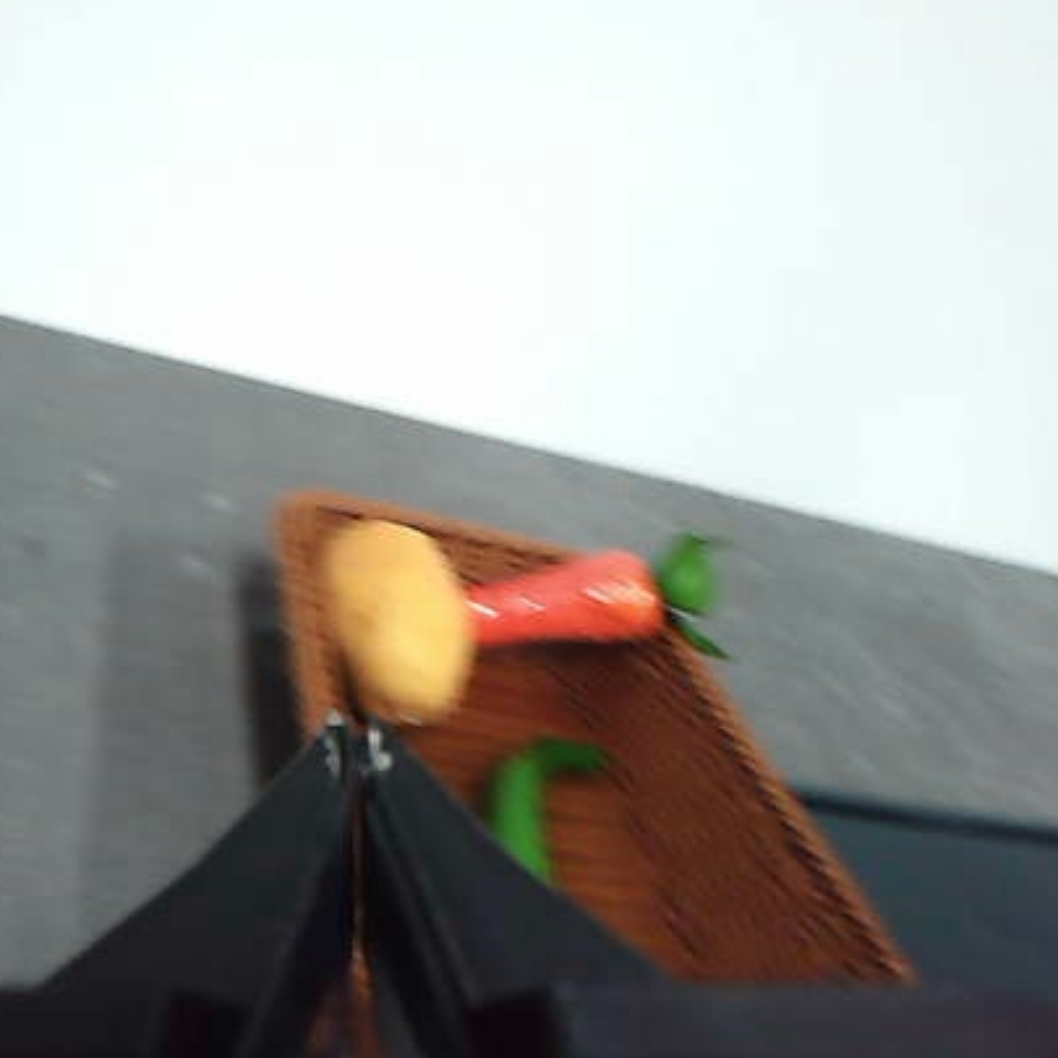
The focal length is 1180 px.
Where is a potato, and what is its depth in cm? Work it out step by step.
Location: (403, 630)
Endpoints: (368, 521), (434, 719)
Span in the image = √((434 − 368)² + (719 − 521)²) = 209 px
True span ≈ 8.7 cm
Distance from the camera = focal length × true span ÷ span in the image = 1180 × 8.7 ÷ 209 = 49.1 cm
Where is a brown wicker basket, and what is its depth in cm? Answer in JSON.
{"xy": [688, 847], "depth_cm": 46.4}
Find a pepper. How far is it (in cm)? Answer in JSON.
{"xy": [521, 779], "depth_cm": 45.2}
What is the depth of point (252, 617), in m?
0.552
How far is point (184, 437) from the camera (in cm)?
69.4
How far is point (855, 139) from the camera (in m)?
0.797
